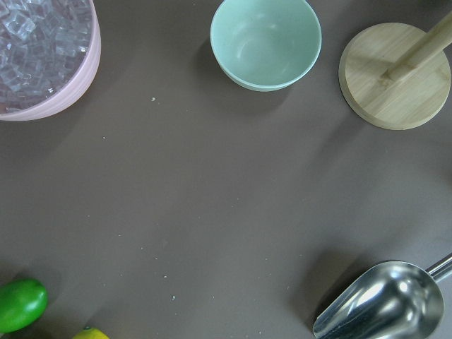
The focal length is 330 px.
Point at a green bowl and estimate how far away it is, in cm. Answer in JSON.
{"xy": [265, 42], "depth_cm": 44.1}
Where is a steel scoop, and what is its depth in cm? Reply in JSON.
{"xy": [394, 301], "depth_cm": 38.3}
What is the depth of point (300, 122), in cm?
43.5
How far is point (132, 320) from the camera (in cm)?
39.5
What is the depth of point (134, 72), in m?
0.440
